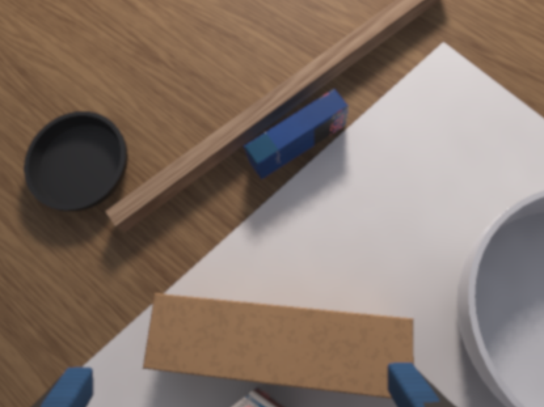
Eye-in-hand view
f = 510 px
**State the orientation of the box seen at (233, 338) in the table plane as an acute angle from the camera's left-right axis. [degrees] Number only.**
5

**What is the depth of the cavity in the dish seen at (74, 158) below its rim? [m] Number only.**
0.01

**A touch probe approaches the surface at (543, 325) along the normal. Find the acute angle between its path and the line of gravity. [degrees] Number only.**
0

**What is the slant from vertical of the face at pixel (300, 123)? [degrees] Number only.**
90

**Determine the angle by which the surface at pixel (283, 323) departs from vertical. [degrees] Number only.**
90

